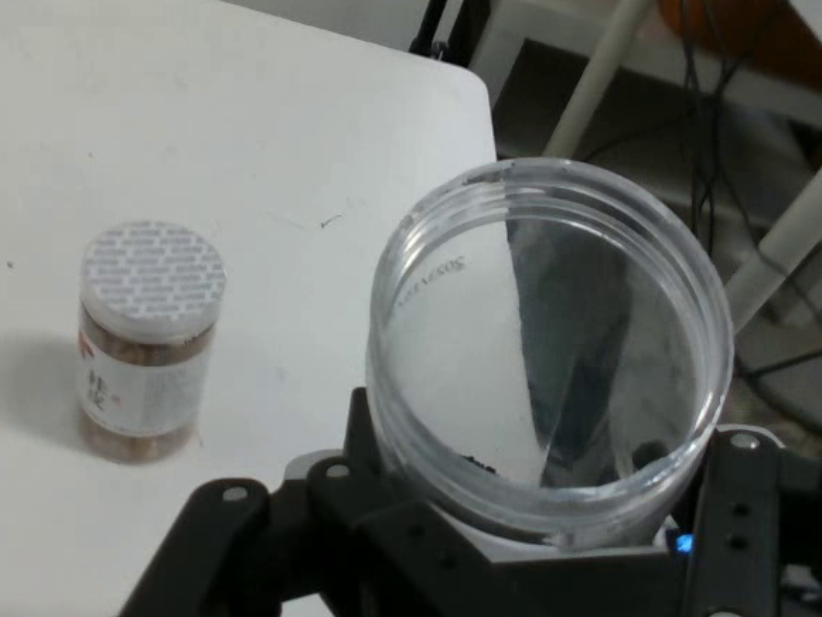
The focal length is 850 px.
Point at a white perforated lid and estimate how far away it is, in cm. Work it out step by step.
Pixel: (150, 275)
Edges: (81, 283), (224, 283)
Apparent size = 224 − 81 = 143 px
True size ≈ 6.2 cm
Depth = focal length × true size ÷ apparent size = 850 × 6.2 ÷ 143 = 36.9 cm
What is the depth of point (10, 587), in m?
0.399
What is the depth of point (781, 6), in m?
1.145
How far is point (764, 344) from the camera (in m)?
1.526
